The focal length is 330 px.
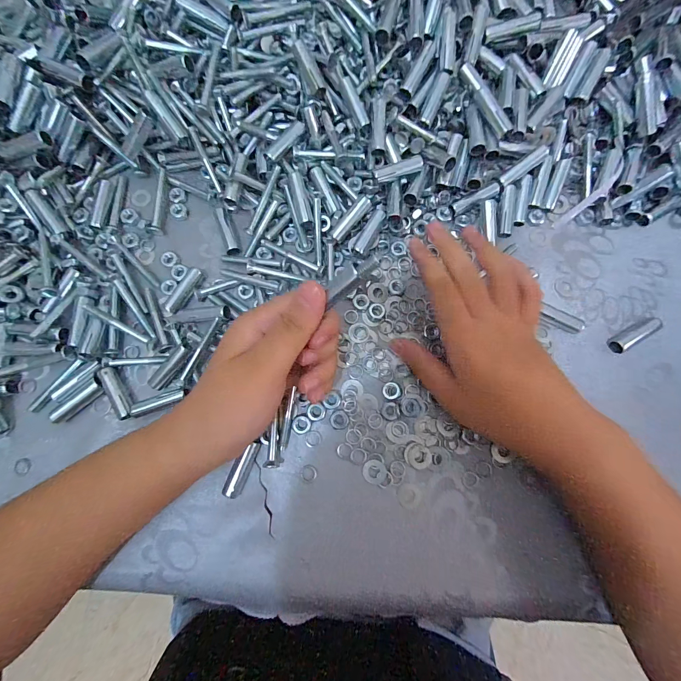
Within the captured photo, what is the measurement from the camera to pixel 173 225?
276 mm

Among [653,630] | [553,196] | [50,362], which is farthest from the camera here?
[553,196]

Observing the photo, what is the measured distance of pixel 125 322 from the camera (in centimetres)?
25.0

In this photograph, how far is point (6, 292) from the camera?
242 millimetres

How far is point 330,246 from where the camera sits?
10.23 inches

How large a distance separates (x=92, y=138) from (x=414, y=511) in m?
0.381

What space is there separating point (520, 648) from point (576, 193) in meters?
1.190

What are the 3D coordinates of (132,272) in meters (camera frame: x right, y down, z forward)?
(-0.165, -0.054, 0.261)

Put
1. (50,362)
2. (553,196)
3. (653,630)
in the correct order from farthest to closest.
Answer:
(553,196), (50,362), (653,630)

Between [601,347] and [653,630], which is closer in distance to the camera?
[653,630]

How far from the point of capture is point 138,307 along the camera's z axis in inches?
9.96

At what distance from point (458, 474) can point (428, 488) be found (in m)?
0.024

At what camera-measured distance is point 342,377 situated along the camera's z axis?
0.818ft

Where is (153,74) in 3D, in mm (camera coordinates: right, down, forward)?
(-140, -198, 247)

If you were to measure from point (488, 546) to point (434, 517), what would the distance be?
4.1cm

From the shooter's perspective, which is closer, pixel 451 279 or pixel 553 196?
pixel 451 279

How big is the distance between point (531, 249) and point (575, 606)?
25.9 cm

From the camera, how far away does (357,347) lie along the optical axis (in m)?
0.254

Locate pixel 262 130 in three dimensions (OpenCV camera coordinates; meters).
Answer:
(-0.061, -0.165, 0.262)

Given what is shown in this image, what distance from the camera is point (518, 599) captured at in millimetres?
223

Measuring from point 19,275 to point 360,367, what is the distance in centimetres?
26.7

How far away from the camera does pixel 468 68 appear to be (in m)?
0.257
